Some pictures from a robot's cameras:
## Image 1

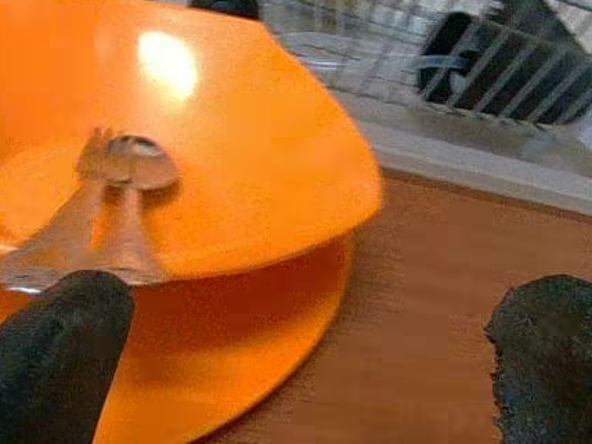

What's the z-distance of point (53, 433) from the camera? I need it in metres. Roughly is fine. 0.07
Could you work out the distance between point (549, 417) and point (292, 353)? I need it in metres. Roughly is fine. 0.12
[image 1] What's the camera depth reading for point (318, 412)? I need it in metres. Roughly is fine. 0.19
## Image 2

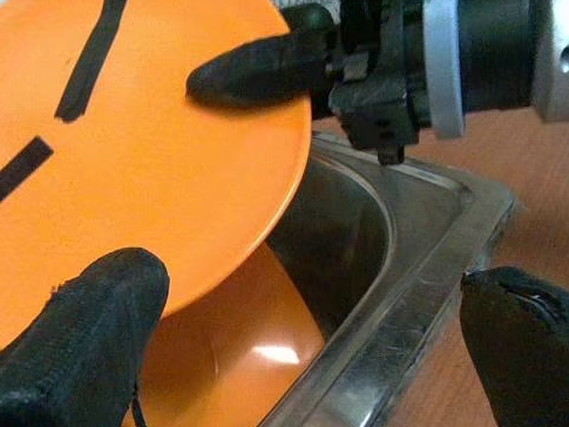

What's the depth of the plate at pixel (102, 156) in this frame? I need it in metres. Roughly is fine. 0.21
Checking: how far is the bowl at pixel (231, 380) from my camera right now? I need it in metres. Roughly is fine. 0.29
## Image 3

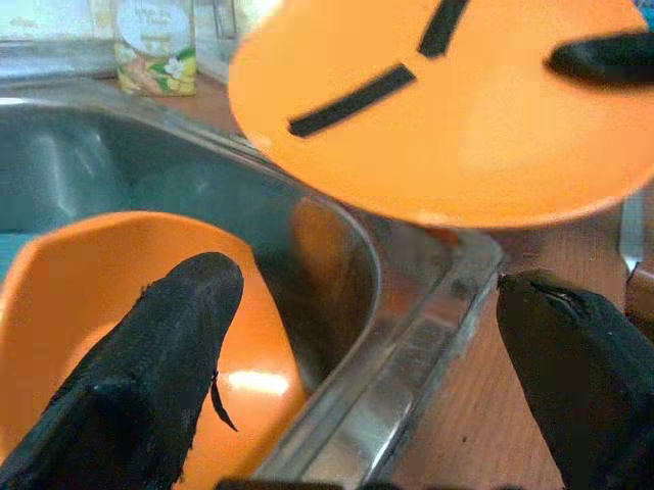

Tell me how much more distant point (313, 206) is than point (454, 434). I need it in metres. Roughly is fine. 0.13
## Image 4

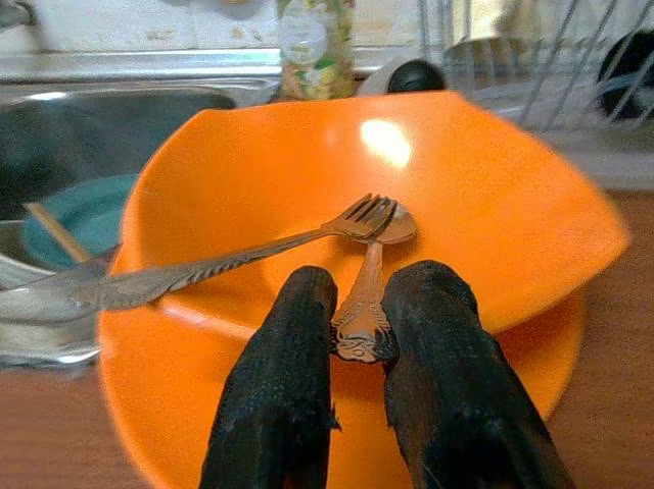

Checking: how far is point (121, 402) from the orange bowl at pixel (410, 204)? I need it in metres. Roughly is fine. 0.17
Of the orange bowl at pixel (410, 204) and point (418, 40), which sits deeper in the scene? point (418, 40)
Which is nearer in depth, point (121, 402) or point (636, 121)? point (121, 402)
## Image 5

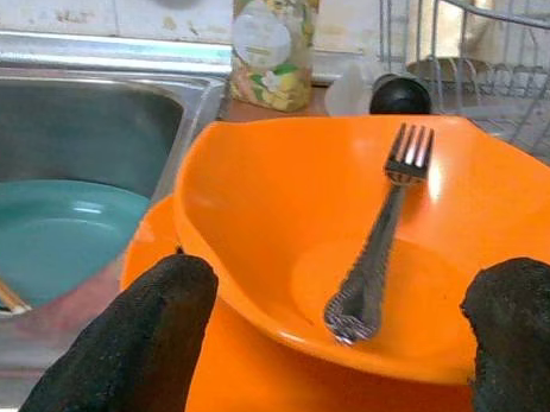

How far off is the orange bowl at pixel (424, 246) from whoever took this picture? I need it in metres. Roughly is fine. 0.25
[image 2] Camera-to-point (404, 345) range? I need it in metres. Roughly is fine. 0.19
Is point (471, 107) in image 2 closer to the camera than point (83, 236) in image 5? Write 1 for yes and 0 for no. 1
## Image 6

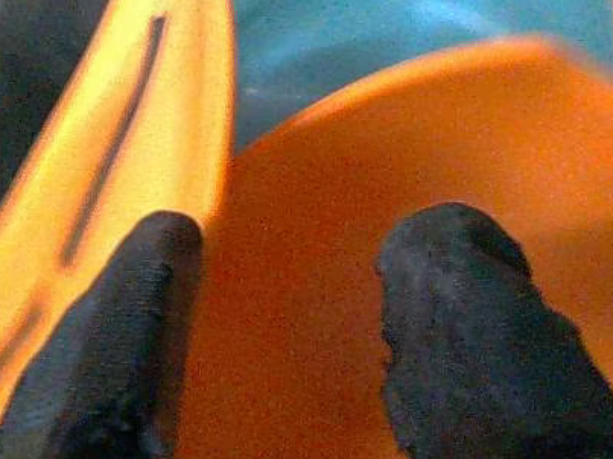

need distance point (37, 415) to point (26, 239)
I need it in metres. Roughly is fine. 0.19
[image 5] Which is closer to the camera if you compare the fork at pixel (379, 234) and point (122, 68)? fork at pixel (379, 234)
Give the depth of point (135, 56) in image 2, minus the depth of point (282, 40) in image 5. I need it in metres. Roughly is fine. -0.20
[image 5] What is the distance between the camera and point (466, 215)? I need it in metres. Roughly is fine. 0.25
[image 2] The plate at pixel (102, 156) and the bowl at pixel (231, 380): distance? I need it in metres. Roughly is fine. 0.16
